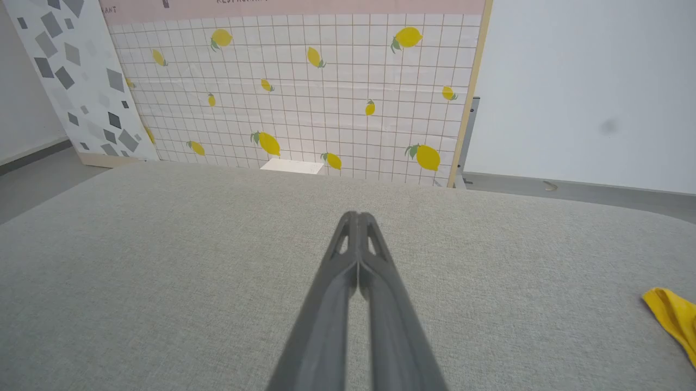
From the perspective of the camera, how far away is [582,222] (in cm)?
34.7

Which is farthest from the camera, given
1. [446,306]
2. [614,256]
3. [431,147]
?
[431,147]

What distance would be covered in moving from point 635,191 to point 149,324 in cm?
145.9

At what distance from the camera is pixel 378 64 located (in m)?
0.80

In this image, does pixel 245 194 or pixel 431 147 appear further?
pixel 431 147

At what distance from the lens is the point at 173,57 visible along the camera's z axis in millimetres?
935

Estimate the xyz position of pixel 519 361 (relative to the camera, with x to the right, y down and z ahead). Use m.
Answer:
(0.129, 0.125, 0.196)

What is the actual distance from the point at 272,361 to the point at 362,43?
820 mm

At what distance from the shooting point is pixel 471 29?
0.70 m

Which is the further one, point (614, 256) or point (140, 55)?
point (140, 55)

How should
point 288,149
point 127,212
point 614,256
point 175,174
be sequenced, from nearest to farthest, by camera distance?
point 614,256 < point 127,212 < point 175,174 < point 288,149

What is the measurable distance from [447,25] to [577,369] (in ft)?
2.59

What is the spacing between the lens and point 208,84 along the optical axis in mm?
960

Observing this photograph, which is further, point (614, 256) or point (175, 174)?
point (175, 174)

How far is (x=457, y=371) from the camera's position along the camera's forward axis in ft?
0.63

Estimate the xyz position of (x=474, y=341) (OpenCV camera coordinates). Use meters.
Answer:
(0.100, 0.116, 0.209)

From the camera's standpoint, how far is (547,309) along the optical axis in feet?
0.76

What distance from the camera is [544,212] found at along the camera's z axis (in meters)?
0.37

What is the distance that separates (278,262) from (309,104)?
73.8cm

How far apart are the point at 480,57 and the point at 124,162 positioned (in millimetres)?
1563

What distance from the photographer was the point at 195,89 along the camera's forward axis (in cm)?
98.2

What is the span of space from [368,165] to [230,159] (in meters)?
0.58

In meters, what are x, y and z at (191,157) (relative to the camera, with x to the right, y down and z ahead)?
(-0.681, -0.165, 1.160)
